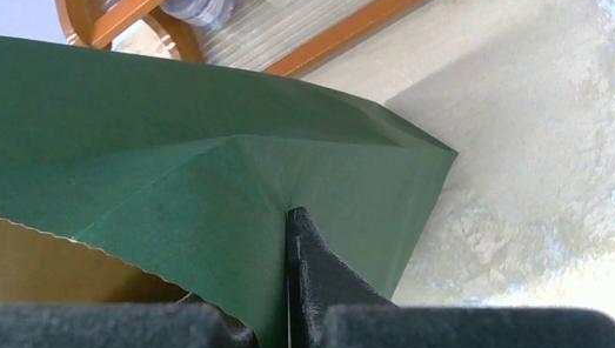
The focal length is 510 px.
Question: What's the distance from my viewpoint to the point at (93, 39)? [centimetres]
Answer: 38.5

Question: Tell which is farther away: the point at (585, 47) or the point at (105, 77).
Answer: point at (585, 47)

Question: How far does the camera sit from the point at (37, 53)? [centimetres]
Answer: 11.5

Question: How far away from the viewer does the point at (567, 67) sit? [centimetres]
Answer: 38.3

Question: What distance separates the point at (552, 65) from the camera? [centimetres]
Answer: 38.8

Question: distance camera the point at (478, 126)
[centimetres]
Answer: 40.8

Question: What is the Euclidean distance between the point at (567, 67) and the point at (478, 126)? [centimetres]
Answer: 7.7

